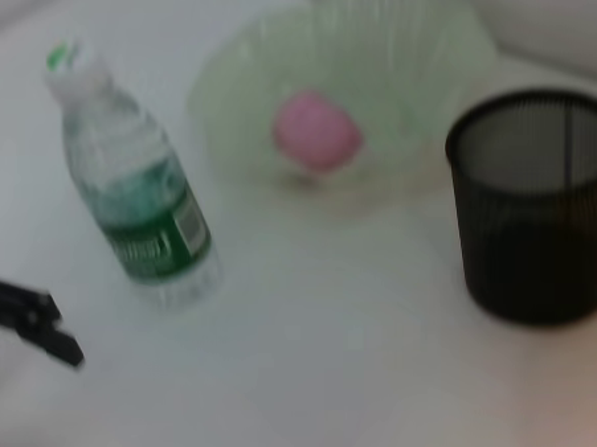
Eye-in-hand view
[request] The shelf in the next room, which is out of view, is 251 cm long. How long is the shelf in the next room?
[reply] 251 cm
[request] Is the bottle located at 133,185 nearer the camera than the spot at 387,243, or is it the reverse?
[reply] The bottle located at 133,185.
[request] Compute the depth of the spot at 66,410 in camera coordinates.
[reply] 45.8 centimetres.
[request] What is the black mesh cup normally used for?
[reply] It is normally used for holding pens and other small desk items.
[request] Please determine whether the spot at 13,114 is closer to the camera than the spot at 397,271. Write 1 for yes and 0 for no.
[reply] 0
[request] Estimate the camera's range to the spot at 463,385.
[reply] 41.3 centimetres.
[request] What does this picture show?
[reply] A blurry view of a white surface with a clear plastic bottle, a pale green bowl-like object, a small pink object and a black mesh cup.
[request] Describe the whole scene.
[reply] Several items sit on a white surface in a blurry photo. A clear bottle with a green label is on the left, a pale green translucent bowl-like object with a rounded pink object by it is at the top, and a black mesh cup is on the right. Part of a dark object pokes in at the left edge.
